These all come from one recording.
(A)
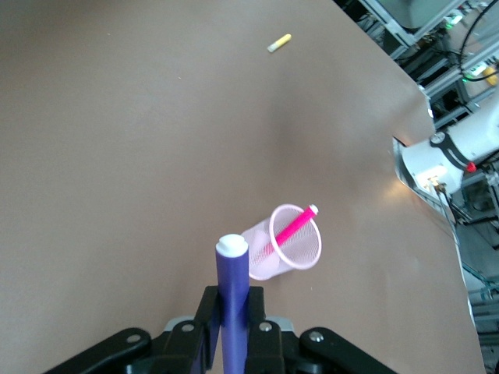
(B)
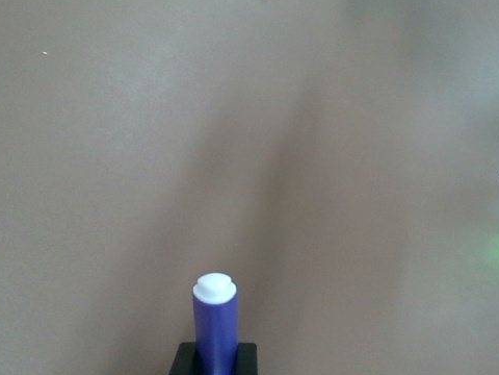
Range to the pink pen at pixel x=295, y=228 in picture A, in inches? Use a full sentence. Seen from the camera, the pink pen at pixel x=295, y=228 in picture A lies at a depth of 16 inches.
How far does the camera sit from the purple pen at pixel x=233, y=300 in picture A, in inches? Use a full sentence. The purple pen at pixel x=233, y=300 in picture A lies at roughly 6 inches from the camera.
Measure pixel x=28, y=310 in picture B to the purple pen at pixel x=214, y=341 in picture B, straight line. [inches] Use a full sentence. The segment joining pixel x=28, y=310 in picture B and the purple pen at pixel x=214, y=341 in picture B has a length of 8 inches.
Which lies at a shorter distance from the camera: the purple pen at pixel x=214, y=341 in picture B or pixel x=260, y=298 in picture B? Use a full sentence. For the purple pen at pixel x=214, y=341 in picture B versus pixel x=260, y=298 in picture B, closer to the camera is the purple pen at pixel x=214, y=341 in picture B.
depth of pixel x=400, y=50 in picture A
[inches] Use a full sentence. Pixel x=400, y=50 in picture A lies at roughly 88 inches from the camera.
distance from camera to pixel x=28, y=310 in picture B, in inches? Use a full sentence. The estimated depth of pixel x=28, y=310 in picture B from the camera is 11 inches.
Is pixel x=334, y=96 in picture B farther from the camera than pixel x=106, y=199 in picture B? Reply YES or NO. YES
